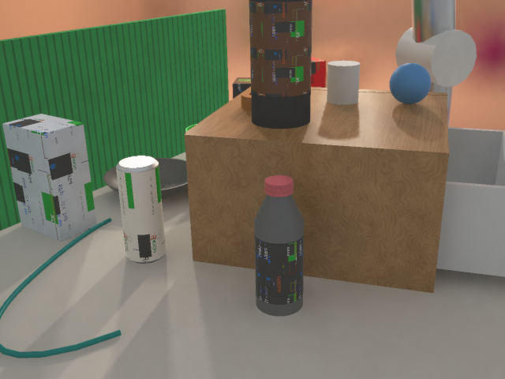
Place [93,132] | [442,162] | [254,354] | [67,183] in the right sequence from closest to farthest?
[254,354]
[442,162]
[67,183]
[93,132]

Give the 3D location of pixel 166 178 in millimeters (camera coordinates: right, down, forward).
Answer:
(-153, -19, 1040)

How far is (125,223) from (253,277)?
0.589 feet

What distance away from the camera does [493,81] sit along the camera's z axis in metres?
3.835

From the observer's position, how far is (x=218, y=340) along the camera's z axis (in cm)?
60.8

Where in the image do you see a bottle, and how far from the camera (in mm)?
(278, 249), 615 mm

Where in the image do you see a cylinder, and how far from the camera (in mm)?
(342, 82), 817 mm

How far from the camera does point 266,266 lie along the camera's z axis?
2.060ft

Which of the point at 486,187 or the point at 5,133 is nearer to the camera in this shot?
the point at 486,187

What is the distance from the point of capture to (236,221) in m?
0.727

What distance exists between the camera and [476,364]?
0.565 m

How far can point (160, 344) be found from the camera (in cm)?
60.4

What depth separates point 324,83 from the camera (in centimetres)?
109.0

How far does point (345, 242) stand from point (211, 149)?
0.195 meters

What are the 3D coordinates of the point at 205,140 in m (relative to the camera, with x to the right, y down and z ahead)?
(-0.056, -0.058, 0.698)

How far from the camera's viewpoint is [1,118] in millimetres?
1054

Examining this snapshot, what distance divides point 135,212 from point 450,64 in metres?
0.617

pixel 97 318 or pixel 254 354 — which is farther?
pixel 97 318

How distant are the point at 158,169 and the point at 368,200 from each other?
0.870 ft
